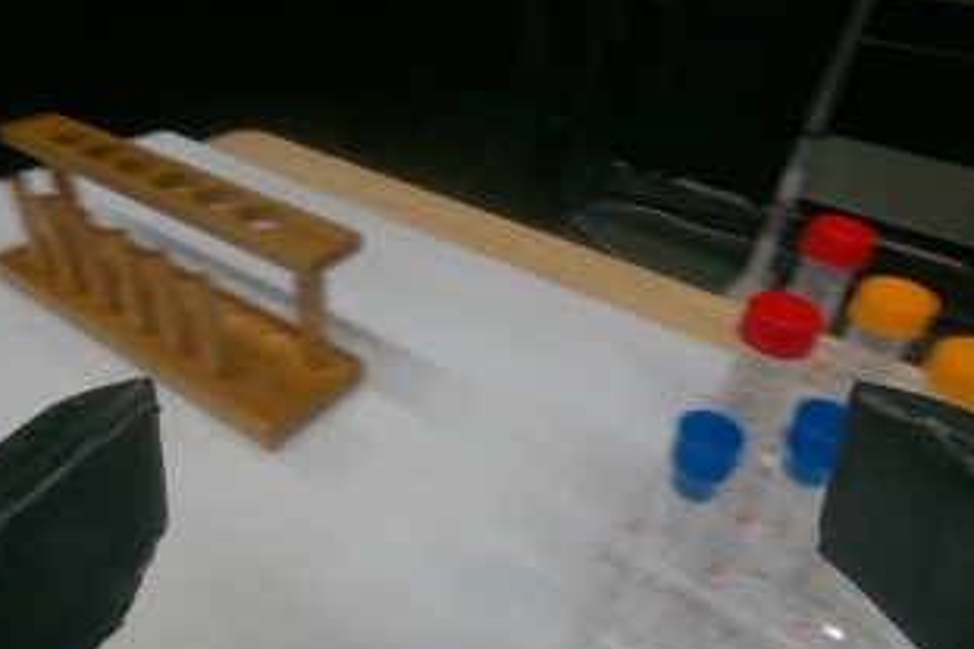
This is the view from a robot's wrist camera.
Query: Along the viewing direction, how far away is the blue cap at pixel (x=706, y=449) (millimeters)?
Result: Roughly 167mm from the viewpoint.
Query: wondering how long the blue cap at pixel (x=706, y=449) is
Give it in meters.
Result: Somewhere around 0.022m.
